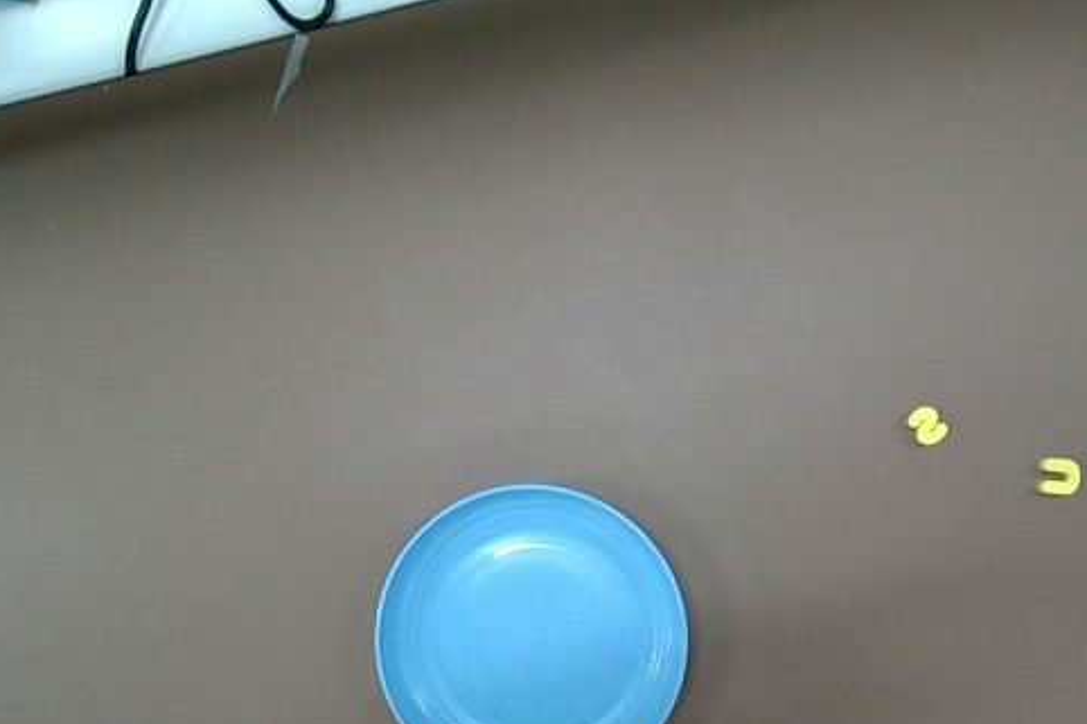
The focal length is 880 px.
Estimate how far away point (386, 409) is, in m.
0.578
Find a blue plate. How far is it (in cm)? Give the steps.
Position in the image: (531, 610)
Opposite edges: (377, 640), (686, 640)
Apparent size = 686 - 377 = 309 px
True size ≈ 19.7 cm
Depth = focal length * true size / apparent size = 880 * 19.7 / 309 = 56.1 cm
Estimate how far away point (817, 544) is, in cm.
57.2
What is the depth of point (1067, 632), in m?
0.568
